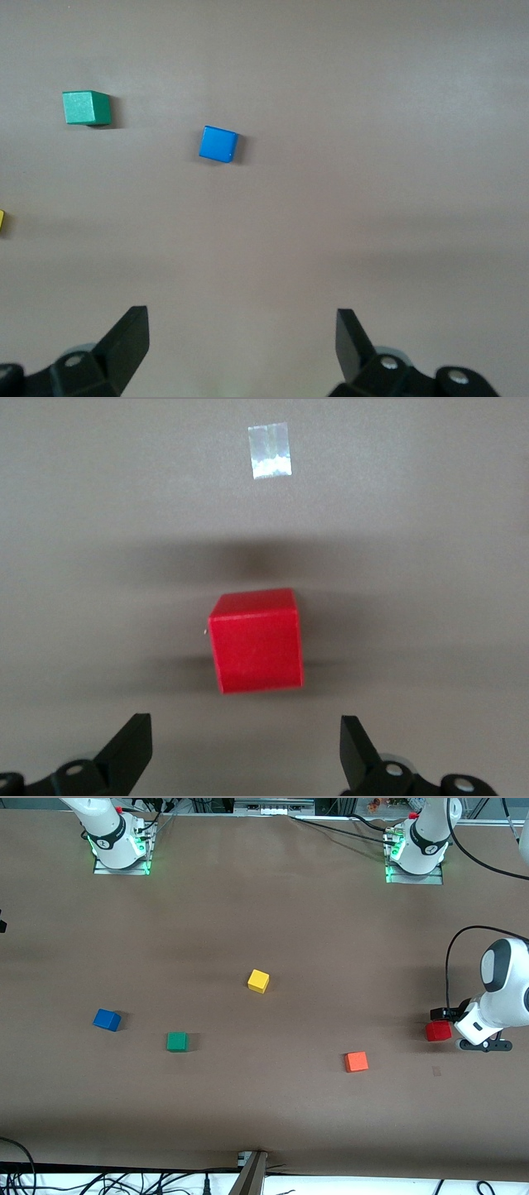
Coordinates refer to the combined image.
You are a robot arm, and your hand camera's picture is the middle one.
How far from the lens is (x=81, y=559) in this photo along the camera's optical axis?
21.6 cm

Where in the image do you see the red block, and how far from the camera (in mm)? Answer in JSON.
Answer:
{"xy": [256, 640], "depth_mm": 178}

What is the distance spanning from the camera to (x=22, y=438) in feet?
0.64

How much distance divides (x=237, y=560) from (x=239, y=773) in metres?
0.18

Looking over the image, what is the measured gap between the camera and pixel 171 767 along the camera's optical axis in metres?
0.26

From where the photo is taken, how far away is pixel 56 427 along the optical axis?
0.19 metres

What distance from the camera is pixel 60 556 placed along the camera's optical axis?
0.709 ft

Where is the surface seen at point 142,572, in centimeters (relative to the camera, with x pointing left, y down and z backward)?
(8.5, -1.9, -21.9)

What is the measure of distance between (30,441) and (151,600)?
12.1 cm

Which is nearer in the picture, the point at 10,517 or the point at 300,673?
the point at 300,673

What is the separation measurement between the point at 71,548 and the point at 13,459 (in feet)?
0.20

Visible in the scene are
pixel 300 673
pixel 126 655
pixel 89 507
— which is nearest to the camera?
pixel 300 673

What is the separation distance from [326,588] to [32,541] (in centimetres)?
20.1

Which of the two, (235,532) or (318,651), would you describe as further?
(318,651)

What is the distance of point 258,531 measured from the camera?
0.691ft

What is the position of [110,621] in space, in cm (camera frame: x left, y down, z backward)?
(11.2, 1.4, -22.9)

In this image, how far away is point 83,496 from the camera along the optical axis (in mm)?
205

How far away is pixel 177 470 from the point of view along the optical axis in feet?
0.66
